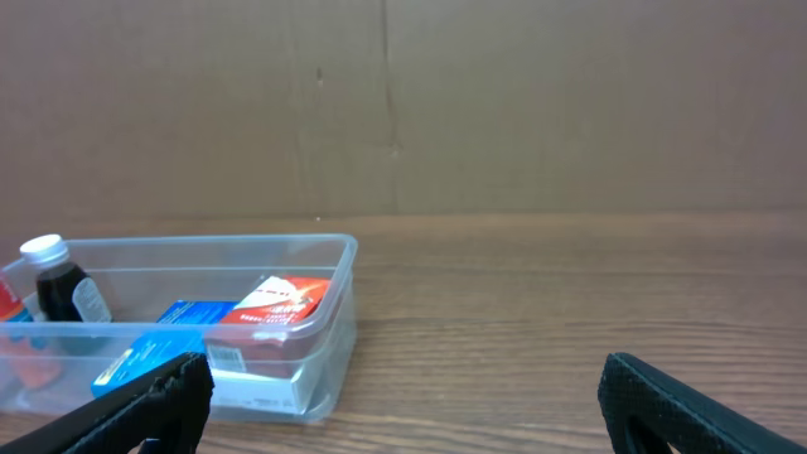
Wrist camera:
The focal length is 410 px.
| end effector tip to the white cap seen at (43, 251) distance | 41.9 centimeters |
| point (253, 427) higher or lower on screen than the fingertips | lower |
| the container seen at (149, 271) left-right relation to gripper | left |
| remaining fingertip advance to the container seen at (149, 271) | 28.5 centimeters |
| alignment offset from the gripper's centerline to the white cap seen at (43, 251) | 32.2 centimeters left, 10.2 centimeters down |
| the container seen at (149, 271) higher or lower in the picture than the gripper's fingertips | higher |
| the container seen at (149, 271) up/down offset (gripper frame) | 14.4 centimeters down |
